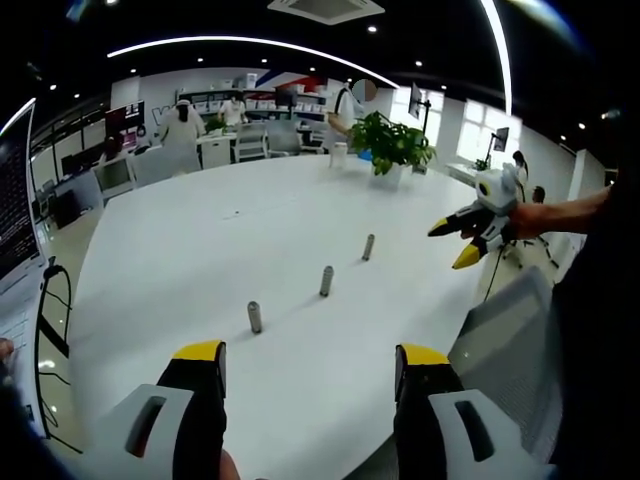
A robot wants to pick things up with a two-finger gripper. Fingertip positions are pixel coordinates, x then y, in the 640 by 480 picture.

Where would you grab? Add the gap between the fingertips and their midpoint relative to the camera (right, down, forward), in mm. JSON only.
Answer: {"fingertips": [[311, 281], [341, 283]], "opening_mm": 47, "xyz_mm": [18, 53, 331]}

